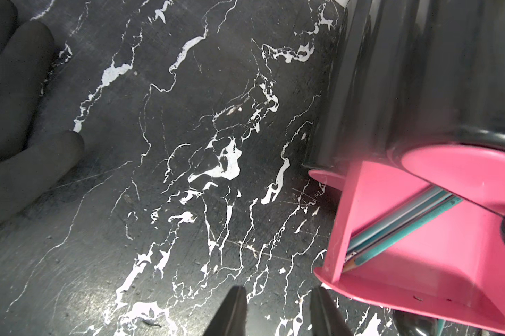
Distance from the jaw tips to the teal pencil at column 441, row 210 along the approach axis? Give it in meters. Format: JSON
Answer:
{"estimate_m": 0.098}
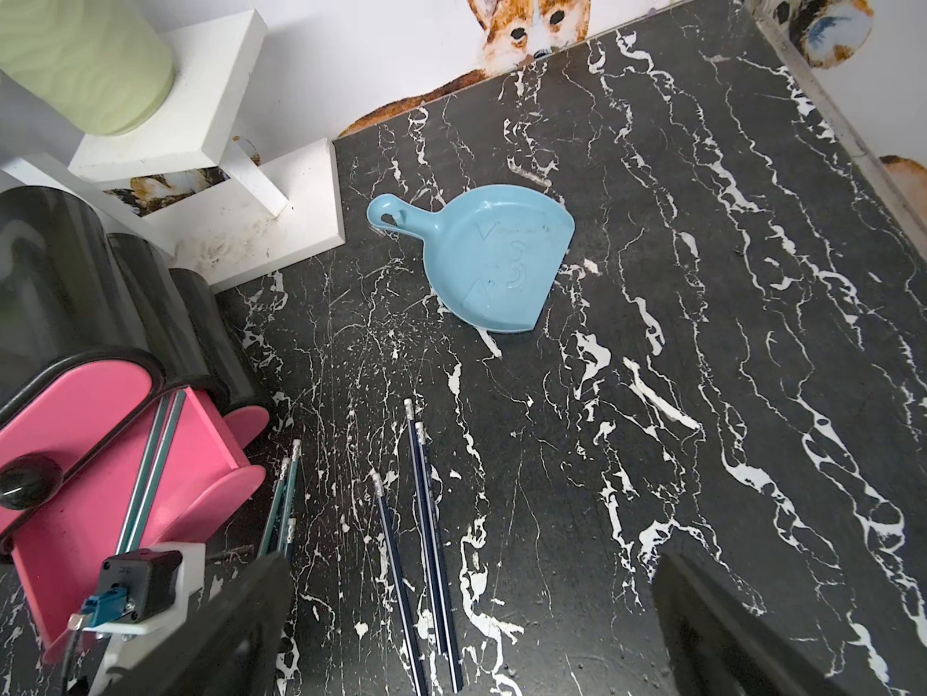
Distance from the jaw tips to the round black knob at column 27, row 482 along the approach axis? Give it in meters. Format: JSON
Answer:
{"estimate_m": 0.117}
